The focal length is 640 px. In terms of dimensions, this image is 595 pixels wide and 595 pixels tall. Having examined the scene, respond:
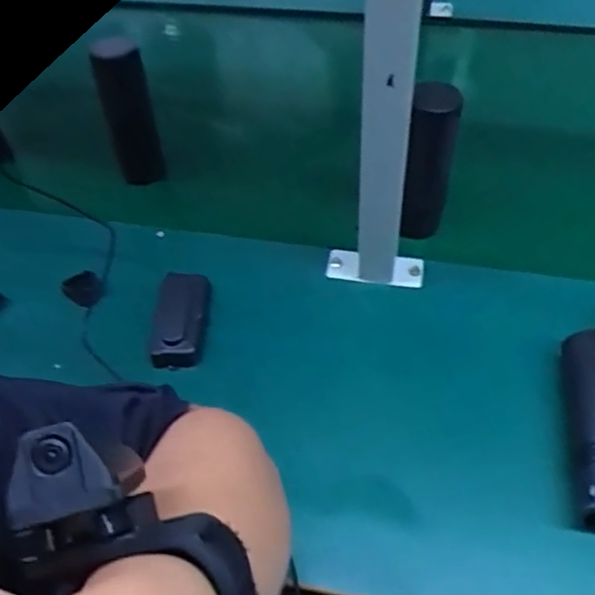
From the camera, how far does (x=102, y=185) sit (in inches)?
33.38

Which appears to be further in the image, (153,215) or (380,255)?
(153,215)

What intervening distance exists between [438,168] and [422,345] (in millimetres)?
182

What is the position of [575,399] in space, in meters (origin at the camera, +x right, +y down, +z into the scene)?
(0.238, 0.087, 0.546)

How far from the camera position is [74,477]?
18.7 cm

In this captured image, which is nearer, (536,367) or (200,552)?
(200,552)

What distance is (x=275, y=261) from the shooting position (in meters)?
0.70

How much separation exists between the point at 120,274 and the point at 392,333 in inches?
11.79

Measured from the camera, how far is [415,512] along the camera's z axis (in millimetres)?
542

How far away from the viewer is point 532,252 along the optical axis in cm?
98.3

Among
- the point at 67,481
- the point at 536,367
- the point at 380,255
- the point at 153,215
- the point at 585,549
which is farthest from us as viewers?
the point at 153,215

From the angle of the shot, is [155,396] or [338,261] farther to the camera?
[338,261]

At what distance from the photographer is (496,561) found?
1.690ft

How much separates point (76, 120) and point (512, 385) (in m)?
0.61

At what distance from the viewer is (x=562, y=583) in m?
0.51

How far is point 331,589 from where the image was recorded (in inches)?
19.33

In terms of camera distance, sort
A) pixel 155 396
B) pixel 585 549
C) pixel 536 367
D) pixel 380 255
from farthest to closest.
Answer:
pixel 380 255, pixel 536 367, pixel 585 549, pixel 155 396

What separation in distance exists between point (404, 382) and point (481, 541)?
0.15 meters

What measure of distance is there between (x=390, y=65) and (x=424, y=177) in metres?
0.21

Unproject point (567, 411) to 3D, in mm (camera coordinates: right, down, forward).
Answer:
(232, 98, 548)

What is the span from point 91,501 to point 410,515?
1.333 ft

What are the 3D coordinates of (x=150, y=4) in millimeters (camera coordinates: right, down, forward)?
(-266, -530, 1151)

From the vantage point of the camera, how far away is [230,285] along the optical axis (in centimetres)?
68.1
